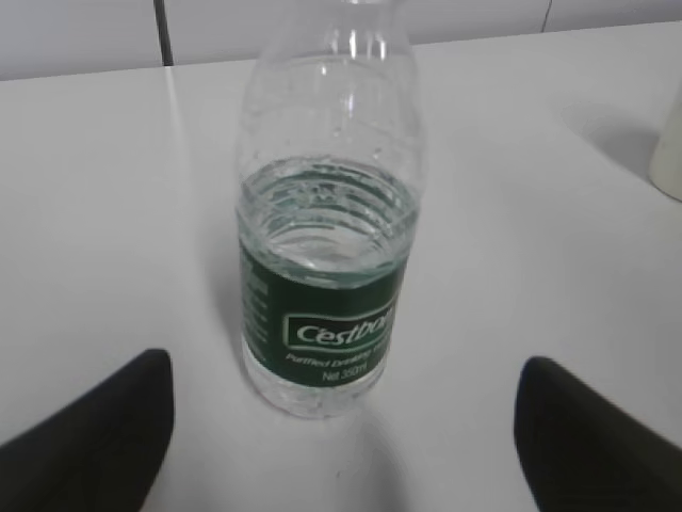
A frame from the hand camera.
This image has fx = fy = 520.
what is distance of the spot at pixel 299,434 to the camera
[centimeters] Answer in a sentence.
Relative to the camera, the spot at pixel 299,434 sits at a depth of 20.2 cm.
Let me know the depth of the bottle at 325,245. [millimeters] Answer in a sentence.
The range from the camera to the bottle at 325,245 is 153 mm.
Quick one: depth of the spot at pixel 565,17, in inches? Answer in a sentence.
In this image, the depth of the spot at pixel 565,17 is roughly 23.6 in.
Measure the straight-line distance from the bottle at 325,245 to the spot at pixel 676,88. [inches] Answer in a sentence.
A straight line from the bottle at 325,245 to the spot at pixel 676,88 would be 18.6 in long.
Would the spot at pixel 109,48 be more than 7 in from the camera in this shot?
Yes.
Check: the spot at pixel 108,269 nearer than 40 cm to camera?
Yes.
